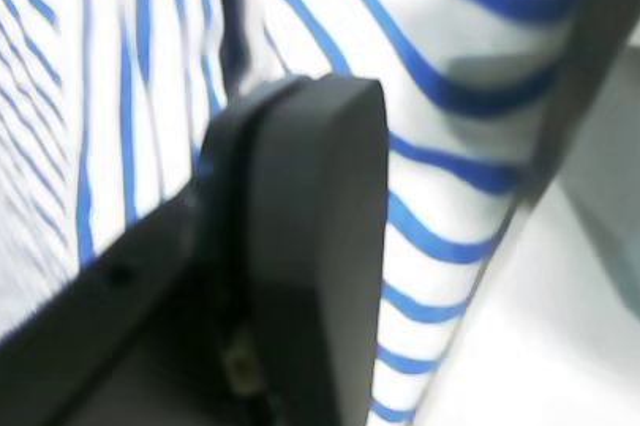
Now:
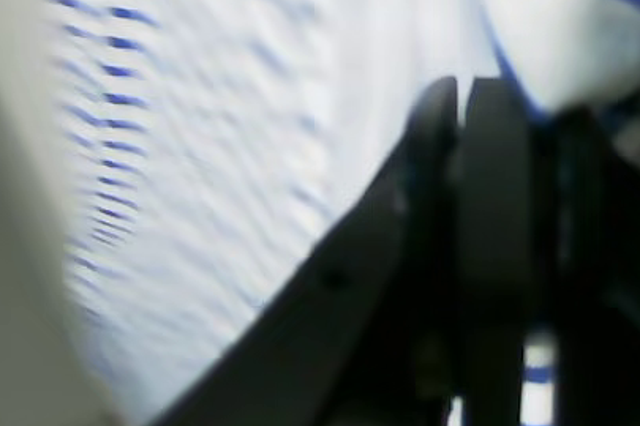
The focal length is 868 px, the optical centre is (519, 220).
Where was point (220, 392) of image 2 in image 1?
on the gripper
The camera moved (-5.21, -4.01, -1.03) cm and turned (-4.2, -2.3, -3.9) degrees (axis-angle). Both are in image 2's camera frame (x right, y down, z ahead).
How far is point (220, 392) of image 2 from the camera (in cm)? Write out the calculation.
Same point in image 1: it moves with the camera, so can't triangulate
Estimated depth: about 6.9 cm
